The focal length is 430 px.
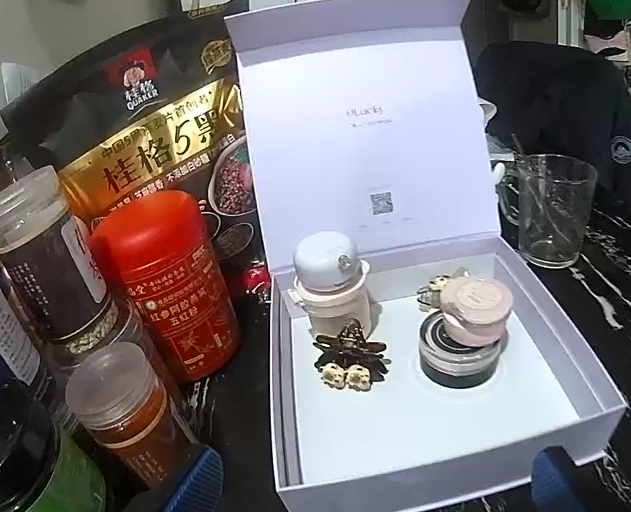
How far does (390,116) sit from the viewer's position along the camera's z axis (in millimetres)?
390

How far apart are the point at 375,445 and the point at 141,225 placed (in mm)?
242

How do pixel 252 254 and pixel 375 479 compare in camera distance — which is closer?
pixel 375 479

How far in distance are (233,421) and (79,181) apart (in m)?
0.256

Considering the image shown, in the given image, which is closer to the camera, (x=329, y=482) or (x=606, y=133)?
(x=329, y=482)

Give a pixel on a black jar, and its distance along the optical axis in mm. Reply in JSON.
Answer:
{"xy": [458, 373], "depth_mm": 304}

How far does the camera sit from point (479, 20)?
9.399 feet

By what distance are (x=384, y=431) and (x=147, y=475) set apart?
0.172 metres

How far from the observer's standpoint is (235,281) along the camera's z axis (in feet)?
1.555

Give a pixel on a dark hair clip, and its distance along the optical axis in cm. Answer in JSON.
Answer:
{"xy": [349, 357], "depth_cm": 33.0}

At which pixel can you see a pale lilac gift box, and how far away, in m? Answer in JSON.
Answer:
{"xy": [434, 473], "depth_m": 0.213}

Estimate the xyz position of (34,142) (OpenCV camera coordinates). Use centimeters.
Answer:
(-25.2, -11.0, 31.7)

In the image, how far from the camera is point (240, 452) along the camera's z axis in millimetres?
303

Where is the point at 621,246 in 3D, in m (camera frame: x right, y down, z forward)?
(0.379, -0.027, 0.444)

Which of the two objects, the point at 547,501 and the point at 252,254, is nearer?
the point at 547,501

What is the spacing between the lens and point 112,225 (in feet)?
1.076

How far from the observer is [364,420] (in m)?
0.306

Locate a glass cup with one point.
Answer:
[550, 209]

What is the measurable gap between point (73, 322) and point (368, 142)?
0.288 metres

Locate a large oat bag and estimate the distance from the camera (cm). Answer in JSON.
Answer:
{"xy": [145, 142], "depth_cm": 37.2}

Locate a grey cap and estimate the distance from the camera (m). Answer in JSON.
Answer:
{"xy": [330, 286], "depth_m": 0.326}

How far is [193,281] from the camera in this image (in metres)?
0.338

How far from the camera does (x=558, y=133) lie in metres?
0.679
